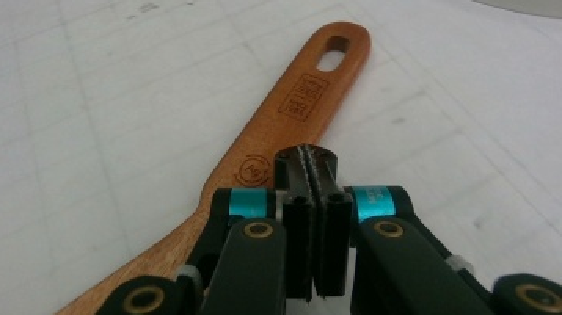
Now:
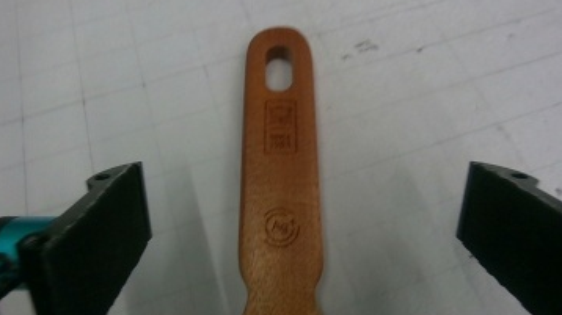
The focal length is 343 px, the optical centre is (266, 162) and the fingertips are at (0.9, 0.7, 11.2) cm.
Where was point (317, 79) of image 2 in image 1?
[106, 35]
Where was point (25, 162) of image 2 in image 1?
out of view
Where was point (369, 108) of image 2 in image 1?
[143, 49]
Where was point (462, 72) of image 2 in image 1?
[222, 13]
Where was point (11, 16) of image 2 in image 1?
out of view
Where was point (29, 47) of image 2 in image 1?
out of view
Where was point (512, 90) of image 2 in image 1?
[260, 18]
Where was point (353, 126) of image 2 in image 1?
[128, 63]
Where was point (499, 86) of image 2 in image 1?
[251, 17]
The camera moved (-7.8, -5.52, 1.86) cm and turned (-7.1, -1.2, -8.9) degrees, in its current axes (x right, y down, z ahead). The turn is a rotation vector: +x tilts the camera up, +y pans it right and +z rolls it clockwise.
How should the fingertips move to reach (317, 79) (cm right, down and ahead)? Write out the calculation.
Match in image 1: (106, 35)
Lens distortion: small
With the camera's turn undone = (106, 35) rotated by (7.1, 1.2, 8.9) degrees = (131, -39)
Disparity in x = 131 - 317 = -186 px
Pixels from centre = 131 - 266 = -135 px
Depth = (focal length * move right - pixels from centre * move ahead) / disparity = (343 * (-7.8) - (-135) * 1.86) / (-186) = (-2675.4 - (-251.1)) / (-186) = -2424.3 / (-186) = 13.0 cm
Right of the camera = (x - centre x) * depth / focal length = (317 - 266) * 13.0 / 343 = 1.9 cm
Down from the camera = (y - centre y) * depth / focal length = (79 - 162) * 13.0 / 343 = -3.1 cm
From the fingertips = (right, down, depth) - fingertips = (1.9, -3.1, 13.0) - (0.9, 0.7, 11.2) = (1.0, -3.8, 1.8) cm
Between the fingers? no
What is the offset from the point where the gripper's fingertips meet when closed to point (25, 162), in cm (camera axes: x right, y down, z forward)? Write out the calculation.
Match in image 1: out of view, so can't triangulate
Depth by eye ~ 12.1 cm
Right of the camera = (x - centre x) * depth / focal length = (25 - 266) * 12.1 / 343 = -8.5 cm
Down from the camera = (y - centre y) * depth / focal length = (162 - 162) * 12.1 / 343 = 0.0 cm
From the fingertips = (right, down, depth) - fingertips = (-8.5, 0.0, 12.1) - (0.9, 0.7, 11.2) = (-9.4, -0.7, 0.9) cm
Between the fingers? no
